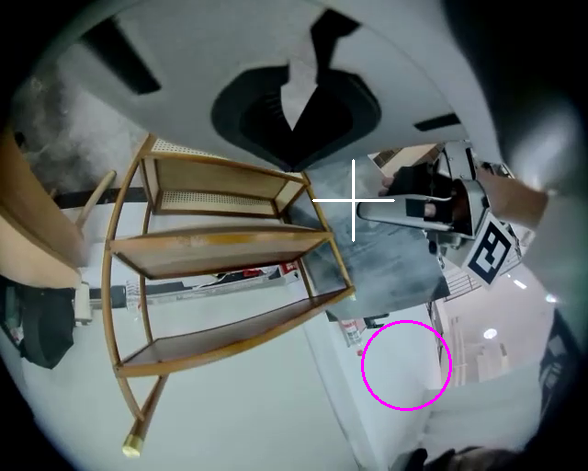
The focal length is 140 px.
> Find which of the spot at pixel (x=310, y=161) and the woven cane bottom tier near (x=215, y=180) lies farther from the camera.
The woven cane bottom tier near (x=215, y=180)
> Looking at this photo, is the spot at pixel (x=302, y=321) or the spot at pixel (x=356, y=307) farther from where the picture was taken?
The spot at pixel (x=356, y=307)
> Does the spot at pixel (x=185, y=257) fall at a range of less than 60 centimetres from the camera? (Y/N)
Y
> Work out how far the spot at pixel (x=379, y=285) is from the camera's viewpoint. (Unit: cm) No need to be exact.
Roughly 42 centimetres
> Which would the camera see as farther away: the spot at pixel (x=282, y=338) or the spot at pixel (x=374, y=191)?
The spot at pixel (x=282, y=338)
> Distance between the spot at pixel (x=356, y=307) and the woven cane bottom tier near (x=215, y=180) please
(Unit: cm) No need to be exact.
Roughly 83 centimetres
